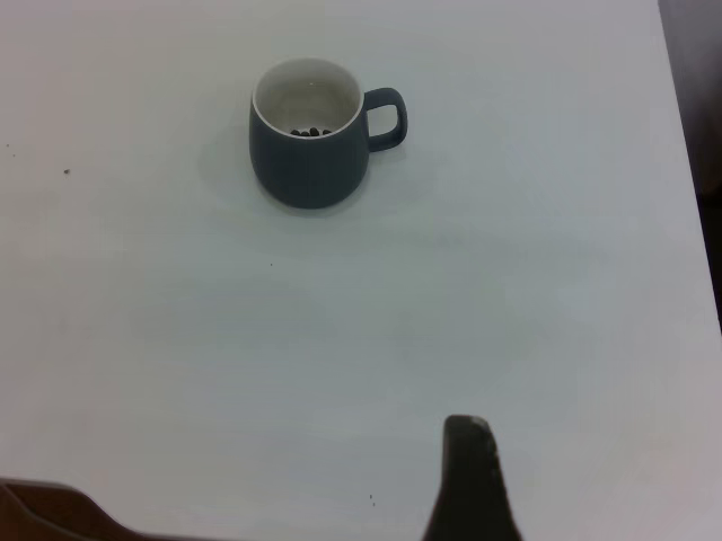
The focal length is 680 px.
> Report the depth value at pixel (199, 150).
1: 0.399 m 2: 0.573 m 3: 0.194 m 4: 0.278 m
2
> Please tell me the depth of pixel (149, 425) as seen from the camera.
1: 0.942 m 2: 0.661 m 3: 0.464 m
3
> Could you figure out which of pixel (205, 464) and pixel (217, 182) is farther away?
1: pixel (205, 464) 2: pixel (217, 182)
2
> Give the depth of pixel (231, 499) relative to the camera.
1: 0.444 m 2: 0.255 m 3: 1.344 m 4: 0.772 m
1
> Distance from pixel (217, 182) to pixel (640, 490)?
1: 0.177 m 2: 0.835 m 3: 0.385 m
3
> what is distance of pixel (342, 366) to the camera
1: 0.754 m 2: 1.163 m 3: 0.489 m 4: 1.794 m
3
